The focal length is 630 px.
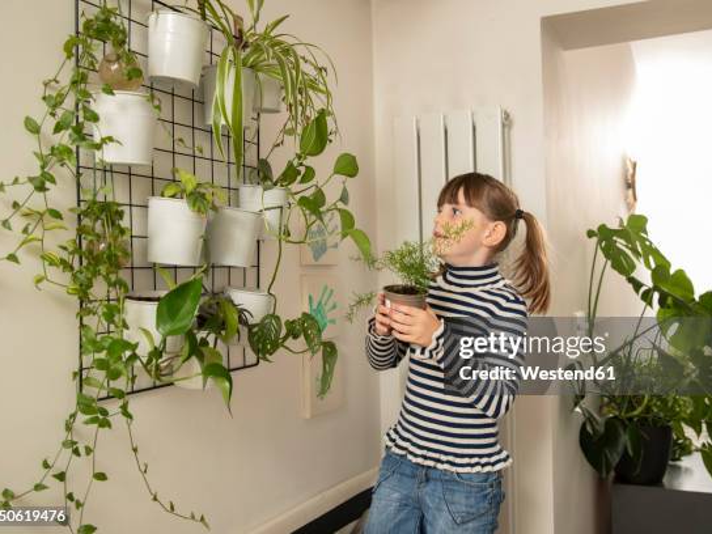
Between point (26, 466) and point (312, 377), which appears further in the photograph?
point (312, 377)

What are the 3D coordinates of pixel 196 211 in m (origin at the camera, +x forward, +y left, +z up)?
(1.06, 0.26, 0.09)

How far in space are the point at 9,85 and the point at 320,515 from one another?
4.23 feet

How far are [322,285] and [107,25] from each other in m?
0.91

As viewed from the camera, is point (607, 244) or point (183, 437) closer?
point (183, 437)

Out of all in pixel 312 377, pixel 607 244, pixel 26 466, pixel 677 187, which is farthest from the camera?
pixel 677 187

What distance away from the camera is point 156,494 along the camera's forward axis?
1254 millimetres

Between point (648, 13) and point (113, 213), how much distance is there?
1.65m

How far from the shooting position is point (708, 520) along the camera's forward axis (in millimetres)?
2387

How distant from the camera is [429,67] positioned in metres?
2.02

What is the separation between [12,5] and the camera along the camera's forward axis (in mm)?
1016

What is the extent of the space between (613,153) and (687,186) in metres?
2.67

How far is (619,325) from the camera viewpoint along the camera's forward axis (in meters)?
3.33

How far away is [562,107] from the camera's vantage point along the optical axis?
2.13 meters

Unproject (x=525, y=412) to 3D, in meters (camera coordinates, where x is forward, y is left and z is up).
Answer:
(1.89, -0.51, -0.44)

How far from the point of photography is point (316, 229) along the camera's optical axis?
1719 mm

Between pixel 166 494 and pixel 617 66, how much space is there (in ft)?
10.3

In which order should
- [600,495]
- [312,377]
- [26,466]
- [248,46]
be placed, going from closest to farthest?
[26,466]
[248,46]
[312,377]
[600,495]

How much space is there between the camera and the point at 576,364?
2.32 m

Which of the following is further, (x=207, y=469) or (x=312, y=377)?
(x=312, y=377)

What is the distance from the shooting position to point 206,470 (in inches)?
54.7

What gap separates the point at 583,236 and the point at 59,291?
2.07 m

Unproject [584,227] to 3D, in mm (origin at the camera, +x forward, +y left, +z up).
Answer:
(2614, -953, 166)
